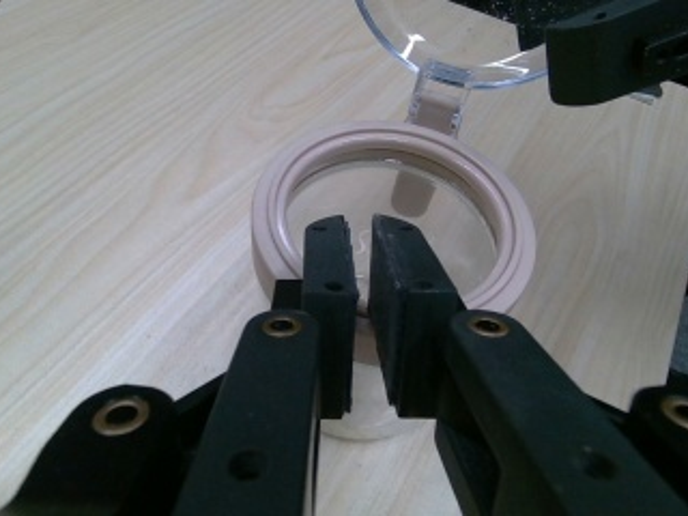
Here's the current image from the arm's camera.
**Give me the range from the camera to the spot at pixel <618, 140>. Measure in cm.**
31.5 cm

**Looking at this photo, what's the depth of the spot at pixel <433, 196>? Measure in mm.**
157 mm

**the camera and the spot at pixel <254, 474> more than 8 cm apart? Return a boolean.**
false

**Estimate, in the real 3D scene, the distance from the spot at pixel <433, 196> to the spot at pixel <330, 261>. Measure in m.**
0.075 m

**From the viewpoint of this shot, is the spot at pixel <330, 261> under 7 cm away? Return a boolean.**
false

